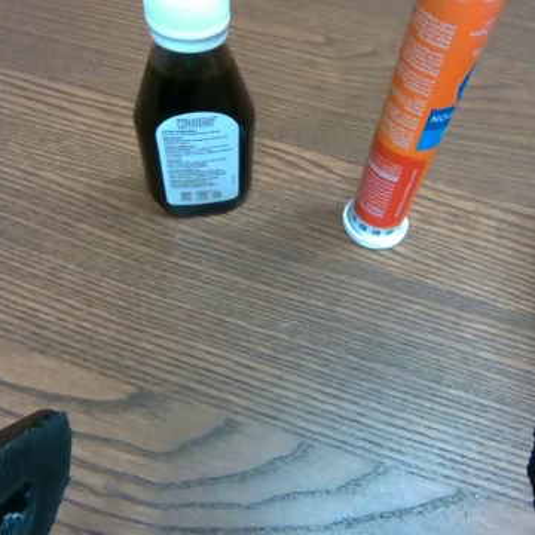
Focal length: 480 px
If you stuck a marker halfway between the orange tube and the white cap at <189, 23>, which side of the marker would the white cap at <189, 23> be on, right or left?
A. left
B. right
A
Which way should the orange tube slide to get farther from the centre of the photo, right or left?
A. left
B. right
B
